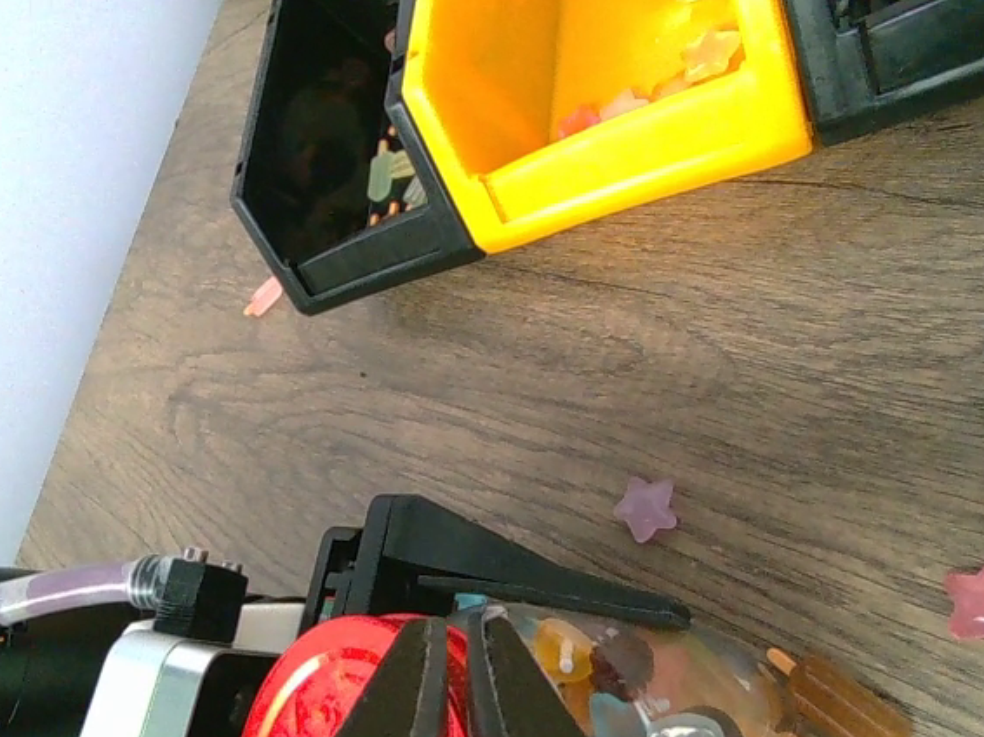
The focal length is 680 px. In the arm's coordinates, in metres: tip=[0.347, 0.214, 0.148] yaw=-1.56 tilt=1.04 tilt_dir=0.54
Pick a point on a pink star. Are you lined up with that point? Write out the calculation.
Pink star: pixel (977, 593)
Where the gripper would land if lowered straight down: (679, 672)
Gap right in the image ≈ 0.052 m
Gap up in the image ≈ 0.017 m
Image right, in the arm's axes = (cos(yaw), sin(yaw)) = (cos(-1.56), sin(-1.56)) = (0.011, -1.000)
Image up, in the arm's axes = (-sin(yaw), cos(yaw)) = (1.000, 0.011)
Move = gap right · image right + gap up · image up = 0.052 · (0.011, -1.000) + 0.017 · (1.000, 0.011) = (0.018, -0.052) m
Target = tip + move = (0.347, 0.214) + (0.018, -0.052) = (0.365, 0.162) m
Distance to move = √(0.018² + (-0.052)²) = 0.055 m
Lined up (within 0.02 m)? 0.055 ≥ 0.02, so no
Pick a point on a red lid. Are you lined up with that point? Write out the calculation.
Red lid: pixel (310, 690)
Where the gripper would land if lowered straight down: (679, 672)
Gap right in the image ≈ -0.033 m
Gap up in the image ≈ -0.005 m
Image right, in the arm's axes = (cos(yaw), sin(yaw)) = (cos(-1.56), sin(-1.56)) = (0.011, -1.000)
Image up, in the arm's axes = (-sin(yaw), cos(yaw)) = (1.000, 0.011)
Move = gap right · image right + gap up · image up = -0.033 · (0.011, -1.000) + (-0.005) · (1.000, 0.011) = (-0.005, 0.033) m
Target = tip + move = (0.347, 0.214) + (-0.005, 0.033) = (0.342, 0.247) m
Distance to move = √((-0.005)² + 0.033²) = 0.033 m
Lined up (within 0.02 m)? 0.033 ≥ 0.02, so no
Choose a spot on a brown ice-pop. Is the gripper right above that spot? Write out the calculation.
Brown ice-pop: pixel (847, 715)
Where the gripper would land if lowered straight down: (679, 672)
Gap right in the image ≈ 0.019 m
Gap up in the image ≈ -0.009 m
Image right, in the arm's axes = (cos(yaw), sin(yaw)) = (cos(-1.56), sin(-1.56)) = (0.011, -1.000)
Image up, in the arm's axes = (-sin(yaw), cos(yaw)) = (1.000, 0.011)
Move = gap right · image right + gap up · image up = 0.019 · (0.011, -1.000) + (-0.009) · (1.000, 0.011) = (-0.009, -0.019) m
Target = tip + move = (0.347, 0.214) + (-0.009, -0.019) = (0.338, 0.195) m
Distance to move = √((-0.009)² + (-0.019)²) = 0.021 m
Lined up (within 0.02 m)? 0.021 ≥ 0.02, so no
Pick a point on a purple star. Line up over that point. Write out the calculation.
Purple star: pixel (645, 511)
Where the gripper would land if lowered straight down: (679, 672)
Gap right in the image ≈ -0.027 m
Gap up in the image ≈ 0.051 m
Image right, in the arm's axes = (cos(yaw), sin(yaw)) = (cos(-1.56), sin(-1.56)) = (0.011, -1.000)
Image up, in the arm's axes = (-sin(yaw), cos(yaw)) = (1.000, 0.011)
Move = gap right · image right + gap up · image up = -0.027 · (0.011, -1.000) + 0.051 · (1.000, 0.011) = (0.051, 0.028) m
Target = tip + move = (0.347, 0.214) + (0.051, 0.028) = (0.398, 0.242) m
Distance to move = √(0.051² + 0.028²) = 0.058 m
Lined up before the move (within 0.02 m)? 0.058 ≥ 0.02, so no
